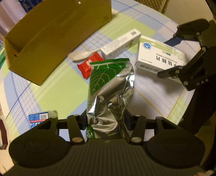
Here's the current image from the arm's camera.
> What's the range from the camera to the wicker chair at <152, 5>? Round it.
roughly 24 inches
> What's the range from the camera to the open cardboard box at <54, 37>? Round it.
roughly 7 inches
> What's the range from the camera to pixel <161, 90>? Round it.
roughly 9 inches
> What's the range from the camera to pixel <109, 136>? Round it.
roughly 5 inches
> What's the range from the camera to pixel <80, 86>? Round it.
roughly 9 inches
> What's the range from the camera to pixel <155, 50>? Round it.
roughly 7 inches
